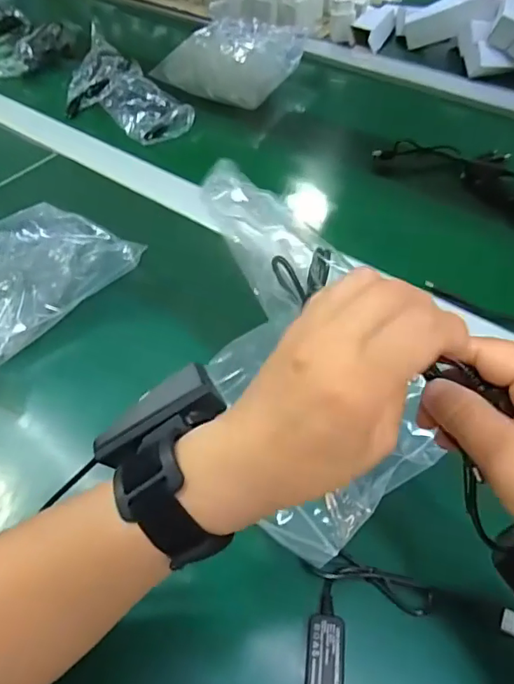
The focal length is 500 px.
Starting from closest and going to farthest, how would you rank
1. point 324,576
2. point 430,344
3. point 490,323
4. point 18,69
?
point 430,344, point 324,576, point 490,323, point 18,69

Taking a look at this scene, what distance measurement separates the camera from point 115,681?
1.002 feet

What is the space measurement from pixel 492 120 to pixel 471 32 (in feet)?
0.725

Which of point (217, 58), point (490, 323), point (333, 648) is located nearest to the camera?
point (333, 648)

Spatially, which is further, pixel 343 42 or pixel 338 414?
pixel 343 42

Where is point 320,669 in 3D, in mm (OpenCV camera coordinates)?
(37, 189, 290)

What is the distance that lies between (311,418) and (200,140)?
71.9cm

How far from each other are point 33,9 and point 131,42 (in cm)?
24.5

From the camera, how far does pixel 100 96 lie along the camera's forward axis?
767mm

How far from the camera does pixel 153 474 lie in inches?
8.70

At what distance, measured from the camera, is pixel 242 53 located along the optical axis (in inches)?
30.03

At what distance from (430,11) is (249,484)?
924 mm

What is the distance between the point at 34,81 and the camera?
86.4 cm

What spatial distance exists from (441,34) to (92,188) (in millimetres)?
630

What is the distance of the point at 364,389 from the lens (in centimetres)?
18.3

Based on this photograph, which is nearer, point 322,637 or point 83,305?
point 322,637

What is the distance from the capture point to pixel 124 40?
4.389 feet

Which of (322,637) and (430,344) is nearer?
(430,344)

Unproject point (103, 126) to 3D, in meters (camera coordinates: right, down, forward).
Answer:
(-0.243, -0.341, 0.798)

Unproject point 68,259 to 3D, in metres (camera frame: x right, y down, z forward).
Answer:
(-0.195, -0.085, 0.522)

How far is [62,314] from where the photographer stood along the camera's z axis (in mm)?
467

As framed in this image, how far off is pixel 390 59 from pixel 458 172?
33.1cm

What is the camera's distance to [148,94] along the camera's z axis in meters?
0.729
